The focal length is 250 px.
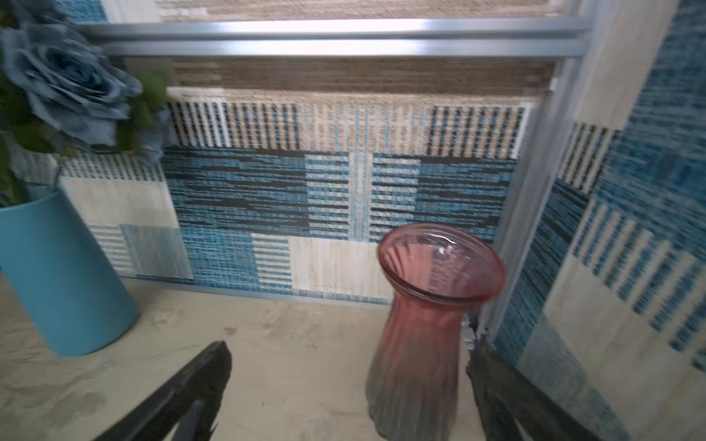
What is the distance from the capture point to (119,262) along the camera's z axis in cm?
51.8

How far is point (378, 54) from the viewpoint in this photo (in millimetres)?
262

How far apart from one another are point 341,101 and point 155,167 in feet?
1.099

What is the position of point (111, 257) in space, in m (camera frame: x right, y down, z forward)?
(-0.494, 0.078, 0.515)

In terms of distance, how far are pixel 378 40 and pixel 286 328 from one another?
0.394m

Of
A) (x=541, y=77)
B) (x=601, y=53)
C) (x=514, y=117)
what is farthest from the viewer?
(x=514, y=117)

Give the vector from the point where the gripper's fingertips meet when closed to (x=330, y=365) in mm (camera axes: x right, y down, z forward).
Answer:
(-25, 146, 257)

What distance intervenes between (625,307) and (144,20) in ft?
1.965

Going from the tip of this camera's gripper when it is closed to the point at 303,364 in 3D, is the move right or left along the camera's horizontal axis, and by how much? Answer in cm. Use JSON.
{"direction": "left", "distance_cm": 6.4}

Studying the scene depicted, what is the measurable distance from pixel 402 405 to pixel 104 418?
34.9 centimetres

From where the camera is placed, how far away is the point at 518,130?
1.057 feet

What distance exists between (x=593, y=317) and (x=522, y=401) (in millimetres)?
262

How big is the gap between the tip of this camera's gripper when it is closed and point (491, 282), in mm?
141

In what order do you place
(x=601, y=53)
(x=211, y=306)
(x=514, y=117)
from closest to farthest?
(x=601, y=53) < (x=514, y=117) < (x=211, y=306)

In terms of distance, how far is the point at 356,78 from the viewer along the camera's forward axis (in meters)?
0.323

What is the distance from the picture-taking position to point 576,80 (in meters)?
0.263

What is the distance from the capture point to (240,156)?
0.394 meters

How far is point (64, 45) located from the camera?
231 millimetres

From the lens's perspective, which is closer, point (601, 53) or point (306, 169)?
point (601, 53)

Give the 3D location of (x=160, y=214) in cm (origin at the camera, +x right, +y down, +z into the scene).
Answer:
(-34.8, -0.6, 45.9)

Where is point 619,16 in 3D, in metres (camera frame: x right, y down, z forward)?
(0.248, -0.173, 0.227)

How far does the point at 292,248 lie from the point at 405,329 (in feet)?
0.940

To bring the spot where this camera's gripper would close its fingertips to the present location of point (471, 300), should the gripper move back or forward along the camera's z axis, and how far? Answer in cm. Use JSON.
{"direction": "forward", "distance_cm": 7.7}

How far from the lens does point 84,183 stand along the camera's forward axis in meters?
0.452

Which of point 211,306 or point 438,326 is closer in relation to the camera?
point 438,326

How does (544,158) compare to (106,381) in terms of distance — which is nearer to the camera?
(544,158)

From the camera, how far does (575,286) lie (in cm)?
26.5
